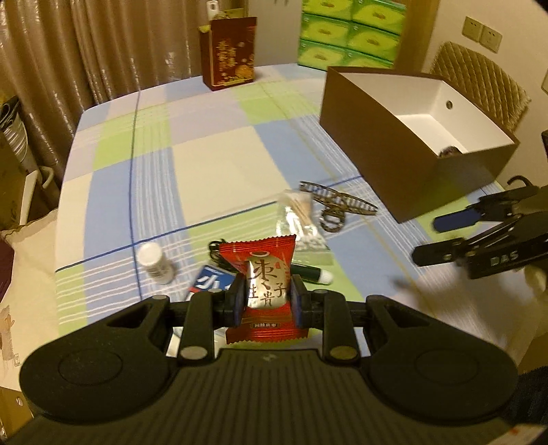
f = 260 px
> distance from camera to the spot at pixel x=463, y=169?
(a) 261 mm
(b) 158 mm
a
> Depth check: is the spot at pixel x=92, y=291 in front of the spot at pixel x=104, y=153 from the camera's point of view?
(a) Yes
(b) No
a
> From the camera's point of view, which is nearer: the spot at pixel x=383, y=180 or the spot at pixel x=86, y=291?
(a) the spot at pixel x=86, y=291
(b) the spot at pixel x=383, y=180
a
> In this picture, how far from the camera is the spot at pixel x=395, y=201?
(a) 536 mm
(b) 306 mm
b
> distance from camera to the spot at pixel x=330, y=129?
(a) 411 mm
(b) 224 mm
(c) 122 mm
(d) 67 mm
a
